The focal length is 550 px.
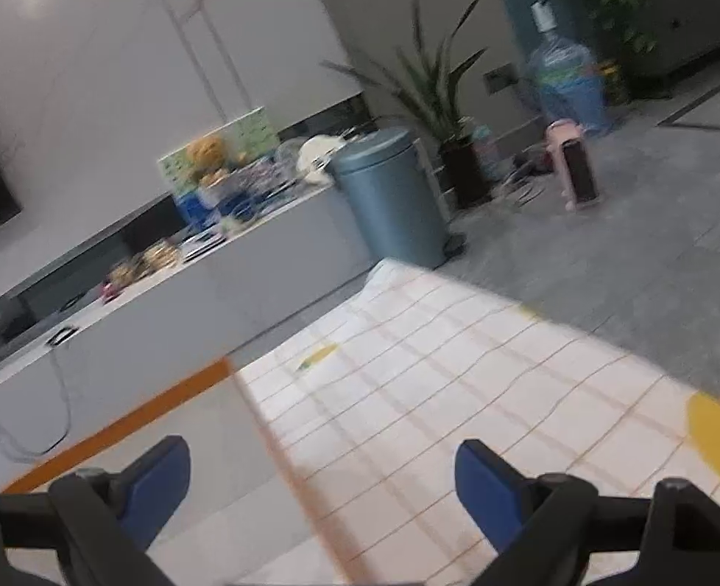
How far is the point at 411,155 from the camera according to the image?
4.792 feet

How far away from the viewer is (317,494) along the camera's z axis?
0.380 m

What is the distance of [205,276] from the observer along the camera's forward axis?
1523mm

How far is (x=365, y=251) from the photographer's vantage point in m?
1.700

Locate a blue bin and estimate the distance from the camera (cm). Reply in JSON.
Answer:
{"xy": [392, 196], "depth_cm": 146.4}

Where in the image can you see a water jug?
[562, 78]

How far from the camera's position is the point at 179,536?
0.380 meters

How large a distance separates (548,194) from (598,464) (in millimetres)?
1506

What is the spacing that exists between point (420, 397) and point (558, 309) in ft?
2.679

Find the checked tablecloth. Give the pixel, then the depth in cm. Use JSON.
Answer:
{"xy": [481, 380], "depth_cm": 41.9}

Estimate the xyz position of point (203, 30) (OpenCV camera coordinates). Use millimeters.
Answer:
(-491, -852, 1582)

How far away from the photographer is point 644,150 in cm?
167.6

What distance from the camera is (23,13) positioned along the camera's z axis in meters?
1.324

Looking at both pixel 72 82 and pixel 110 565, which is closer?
pixel 110 565

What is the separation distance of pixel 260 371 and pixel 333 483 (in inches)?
8.66

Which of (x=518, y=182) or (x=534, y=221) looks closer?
(x=534, y=221)

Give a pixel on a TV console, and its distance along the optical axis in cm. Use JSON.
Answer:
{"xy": [186, 292], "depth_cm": 151.1}

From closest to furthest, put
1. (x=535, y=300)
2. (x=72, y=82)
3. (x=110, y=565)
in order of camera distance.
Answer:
1. (x=110, y=565)
2. (x=535, y=300)
3. (x=72, y=82)

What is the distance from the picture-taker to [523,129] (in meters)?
2.143

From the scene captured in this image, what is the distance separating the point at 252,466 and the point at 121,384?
1.268m

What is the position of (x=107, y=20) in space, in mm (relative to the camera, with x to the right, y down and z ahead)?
(-775, -869, 1447)
